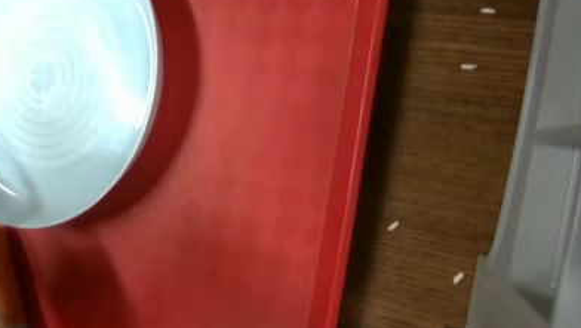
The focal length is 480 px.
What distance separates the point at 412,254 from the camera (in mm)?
236

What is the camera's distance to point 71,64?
279mm

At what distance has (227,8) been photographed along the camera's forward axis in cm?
25.5

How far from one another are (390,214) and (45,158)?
0.207m

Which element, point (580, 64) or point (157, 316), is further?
point (157, 316)

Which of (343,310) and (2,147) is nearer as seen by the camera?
(343,310)

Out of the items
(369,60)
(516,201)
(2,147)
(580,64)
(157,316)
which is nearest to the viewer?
(580,64)

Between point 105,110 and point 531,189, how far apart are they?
0.218 metres

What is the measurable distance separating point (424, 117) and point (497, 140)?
32 mm

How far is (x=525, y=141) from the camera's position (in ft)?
0.595

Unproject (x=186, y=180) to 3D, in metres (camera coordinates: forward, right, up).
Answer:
(0.263, -0.058, -0.009)

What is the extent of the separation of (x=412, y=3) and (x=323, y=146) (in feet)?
0.257

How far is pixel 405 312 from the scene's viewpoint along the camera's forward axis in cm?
23.6

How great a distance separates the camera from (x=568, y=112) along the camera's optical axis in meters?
0.147

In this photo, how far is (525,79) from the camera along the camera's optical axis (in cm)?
22.4

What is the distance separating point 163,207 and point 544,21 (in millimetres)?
197

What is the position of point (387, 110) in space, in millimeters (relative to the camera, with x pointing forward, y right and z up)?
(238, 46, 25)

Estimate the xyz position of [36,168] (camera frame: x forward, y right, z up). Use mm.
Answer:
(286, -160, -3)

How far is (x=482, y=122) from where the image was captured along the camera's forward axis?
8.96 inches

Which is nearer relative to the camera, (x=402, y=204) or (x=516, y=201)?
(x=516, y=201)

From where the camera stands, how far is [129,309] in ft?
0.895

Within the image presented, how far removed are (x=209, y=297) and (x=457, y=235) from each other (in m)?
0.130

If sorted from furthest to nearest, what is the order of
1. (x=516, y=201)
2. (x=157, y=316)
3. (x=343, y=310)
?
(x=157, y=316), (x=343, y=310), (x=516, y=201)
